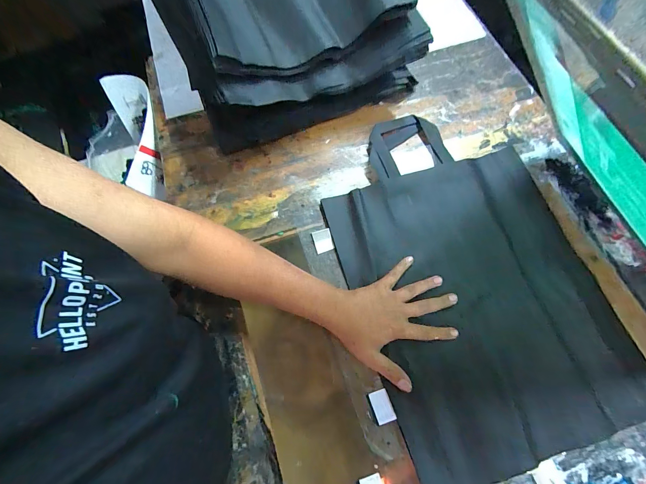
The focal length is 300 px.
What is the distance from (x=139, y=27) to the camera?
120.2cm

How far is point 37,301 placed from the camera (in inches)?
7.08

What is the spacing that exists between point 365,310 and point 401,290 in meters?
0.07

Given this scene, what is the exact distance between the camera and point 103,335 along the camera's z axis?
0.21 metres

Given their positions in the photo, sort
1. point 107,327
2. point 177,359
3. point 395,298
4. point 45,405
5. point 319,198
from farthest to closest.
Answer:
point 319,198
point 395,298
point 177,359
point 107,327
point 45,405

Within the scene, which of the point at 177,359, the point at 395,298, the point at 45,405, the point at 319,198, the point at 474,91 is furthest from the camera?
the point at 474,91

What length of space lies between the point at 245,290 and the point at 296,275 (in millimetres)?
68

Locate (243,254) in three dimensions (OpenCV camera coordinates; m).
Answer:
(-0.101, 0.016, 0.381)

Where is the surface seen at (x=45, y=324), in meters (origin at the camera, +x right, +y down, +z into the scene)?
(-0.172, 0.051, 0.185)

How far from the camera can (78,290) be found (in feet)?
0.67

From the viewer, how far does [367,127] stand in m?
0.57

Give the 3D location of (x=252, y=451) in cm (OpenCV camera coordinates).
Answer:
(-9.3, 27.4, 39.0)

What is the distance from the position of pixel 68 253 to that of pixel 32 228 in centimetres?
2.6

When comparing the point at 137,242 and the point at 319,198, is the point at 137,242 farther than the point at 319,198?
No

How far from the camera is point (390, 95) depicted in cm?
58.4

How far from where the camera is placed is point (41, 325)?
0.18 metres

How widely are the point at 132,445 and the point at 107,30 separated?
5.366ft

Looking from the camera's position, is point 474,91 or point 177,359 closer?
point 177,359

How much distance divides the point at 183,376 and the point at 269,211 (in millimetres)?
292

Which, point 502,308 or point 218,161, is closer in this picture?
point 502,308

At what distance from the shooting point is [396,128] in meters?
0.56

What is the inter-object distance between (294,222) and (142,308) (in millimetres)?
290

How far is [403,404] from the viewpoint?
406 mm
